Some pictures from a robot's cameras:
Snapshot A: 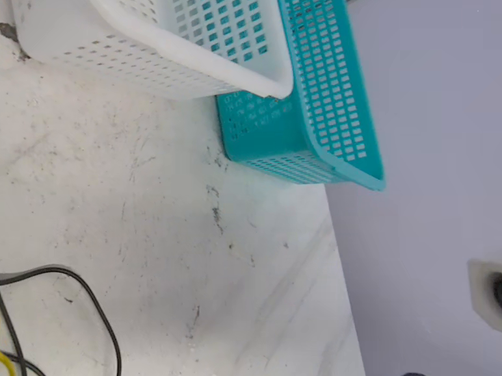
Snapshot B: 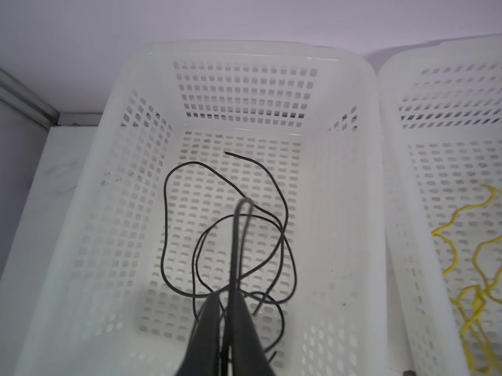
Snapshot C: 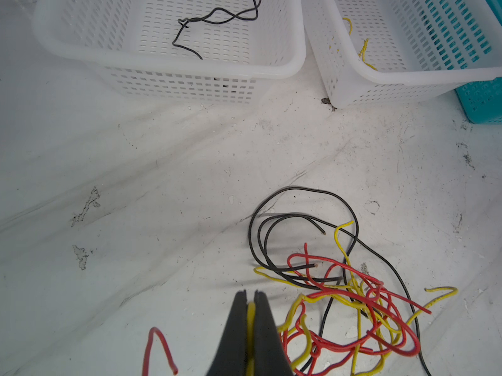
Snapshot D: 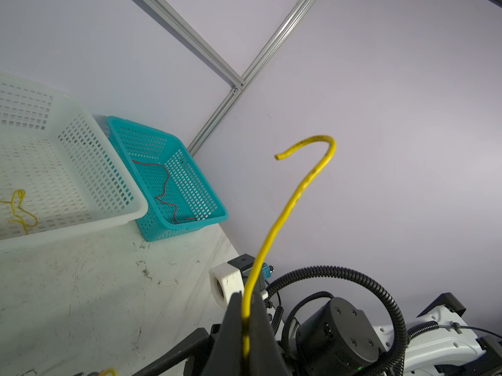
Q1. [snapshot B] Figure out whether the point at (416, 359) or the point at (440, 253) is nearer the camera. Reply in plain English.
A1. Going with the point at (416, 359).

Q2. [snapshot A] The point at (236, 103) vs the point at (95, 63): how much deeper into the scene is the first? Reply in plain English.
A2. 0.196 m behind.

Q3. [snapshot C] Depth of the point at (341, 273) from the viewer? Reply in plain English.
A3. Roughly 0.272 m.

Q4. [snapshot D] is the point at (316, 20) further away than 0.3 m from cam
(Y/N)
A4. Y

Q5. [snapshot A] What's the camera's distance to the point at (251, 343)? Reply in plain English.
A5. The depth is 0.461 m.

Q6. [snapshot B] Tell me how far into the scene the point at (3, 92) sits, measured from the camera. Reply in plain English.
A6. Maybe 0.274 m.

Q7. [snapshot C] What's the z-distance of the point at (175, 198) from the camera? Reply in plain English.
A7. It's about 0.269 m away.

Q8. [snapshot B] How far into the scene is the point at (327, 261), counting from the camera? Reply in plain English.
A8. The camera is 0.218 m from the point at (327, 261).

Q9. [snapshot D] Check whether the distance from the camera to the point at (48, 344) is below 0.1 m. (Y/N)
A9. N

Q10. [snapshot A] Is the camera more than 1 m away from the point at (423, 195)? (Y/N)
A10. N

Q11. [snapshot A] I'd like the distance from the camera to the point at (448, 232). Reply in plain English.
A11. It's 0.778 m away.

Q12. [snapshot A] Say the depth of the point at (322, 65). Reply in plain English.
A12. The point at (322, 65) sits about 0.705 m away.

